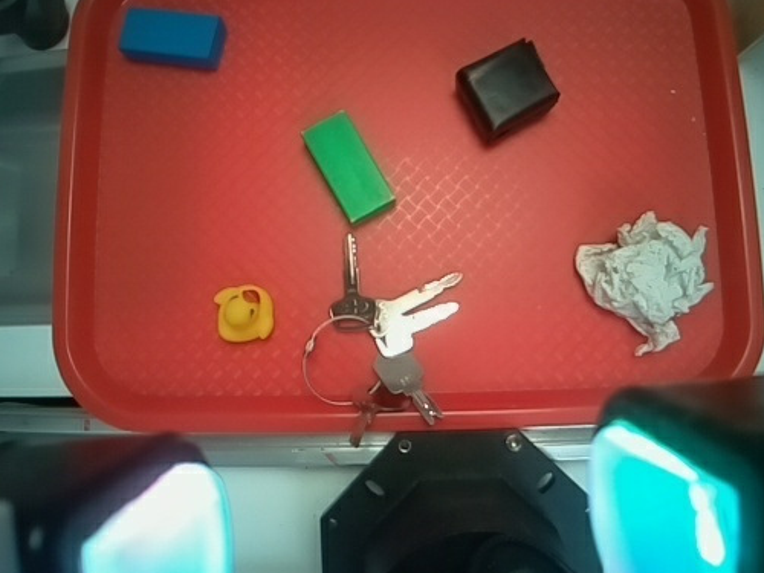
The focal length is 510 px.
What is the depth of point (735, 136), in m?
0.295
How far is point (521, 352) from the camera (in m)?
0.294
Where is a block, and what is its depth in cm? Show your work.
Position in the image: (171, 38)
Edges: (120, 33), (224, 44)
Span in pixels = √((224 - 120)² + (44 - 33)²) = 105 px
Actual span ≈ 6.6 cm
Depth = focal length × actual span / span in pixels = 510 × 6.6 / 105 = 32.1 cm
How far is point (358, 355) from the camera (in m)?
0.292
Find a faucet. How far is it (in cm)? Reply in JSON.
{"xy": [3, 5], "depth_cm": 27.6}
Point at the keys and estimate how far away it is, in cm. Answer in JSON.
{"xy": [385, 327], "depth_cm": 29.0}
